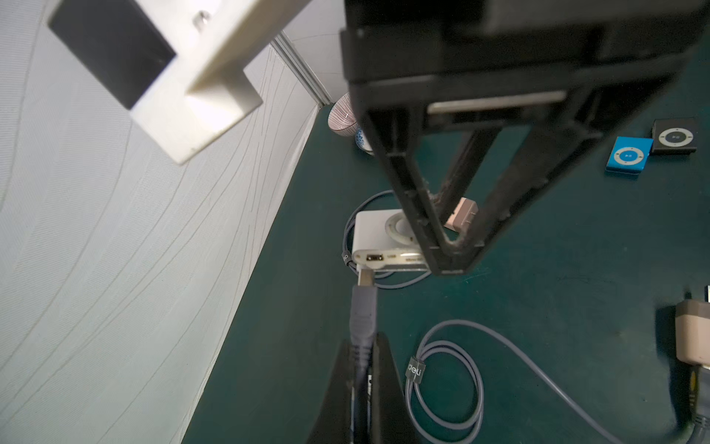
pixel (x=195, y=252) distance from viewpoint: 49 cm
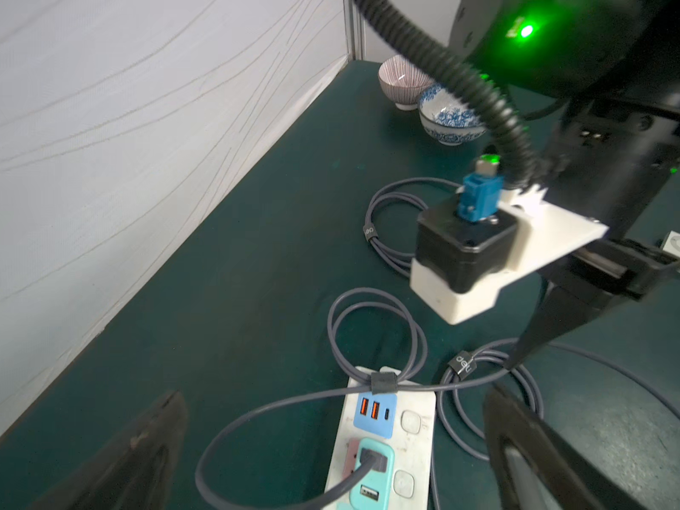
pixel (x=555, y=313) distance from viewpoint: 18 cm
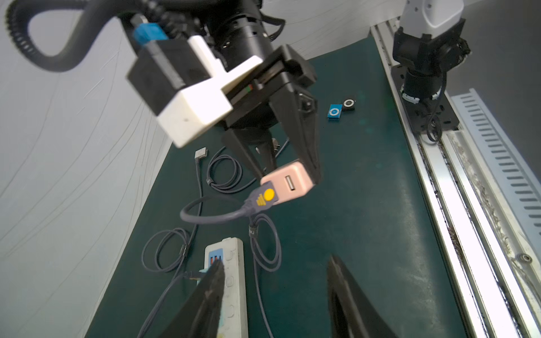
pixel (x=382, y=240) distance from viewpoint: 31 cm
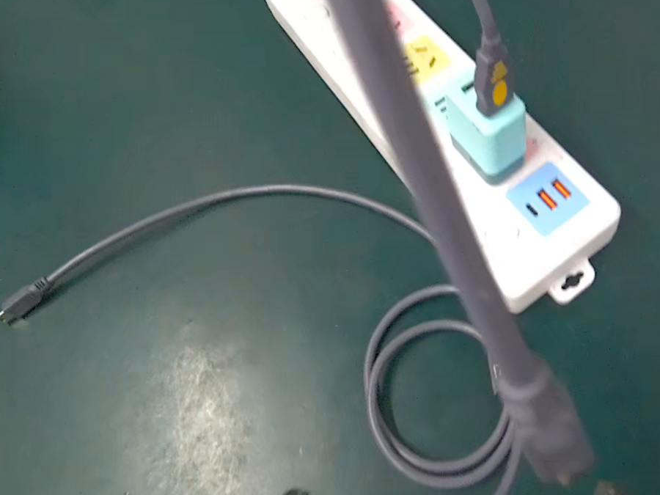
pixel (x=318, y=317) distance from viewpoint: 29 cm
